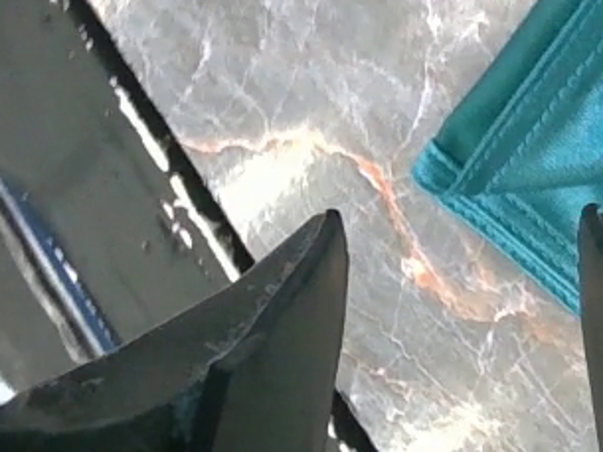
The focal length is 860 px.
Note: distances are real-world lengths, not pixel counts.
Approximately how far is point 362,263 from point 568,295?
0.181ft

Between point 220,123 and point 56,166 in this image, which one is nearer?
point 220,123

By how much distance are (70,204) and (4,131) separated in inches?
1.26

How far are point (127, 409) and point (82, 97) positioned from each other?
0.201m

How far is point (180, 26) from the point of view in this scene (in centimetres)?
23.2

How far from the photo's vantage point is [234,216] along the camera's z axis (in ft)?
0.788

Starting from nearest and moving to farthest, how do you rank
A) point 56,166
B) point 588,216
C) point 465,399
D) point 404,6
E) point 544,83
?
point 588,216, point 544,83, point 404,6, point 465,399, point 56,166

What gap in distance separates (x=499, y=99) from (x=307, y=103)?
2.16 inches

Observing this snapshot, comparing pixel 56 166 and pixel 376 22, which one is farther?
pixel 56 166

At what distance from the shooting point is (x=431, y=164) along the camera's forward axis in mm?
194

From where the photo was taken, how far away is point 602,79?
16.2 centimetres

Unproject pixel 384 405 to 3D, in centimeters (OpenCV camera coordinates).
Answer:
(2.2, 4.6, 22.8)

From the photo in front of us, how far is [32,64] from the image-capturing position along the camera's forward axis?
269mm

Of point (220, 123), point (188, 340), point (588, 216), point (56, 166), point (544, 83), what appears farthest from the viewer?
point (56, 166)

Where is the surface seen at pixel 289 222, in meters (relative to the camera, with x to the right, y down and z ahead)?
(-0.002, -0.001, 0.229)

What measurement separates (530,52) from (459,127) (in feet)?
0.082

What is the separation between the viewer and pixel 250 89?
224 mm

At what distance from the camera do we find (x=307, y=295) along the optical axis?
0.115m

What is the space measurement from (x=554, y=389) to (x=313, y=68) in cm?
9.6

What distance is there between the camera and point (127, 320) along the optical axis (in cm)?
27.8

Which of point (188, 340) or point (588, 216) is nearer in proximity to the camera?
point (188, 340)

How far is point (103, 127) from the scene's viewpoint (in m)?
0.260

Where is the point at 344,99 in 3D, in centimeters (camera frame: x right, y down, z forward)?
(1.1, -3.1, 20.8)
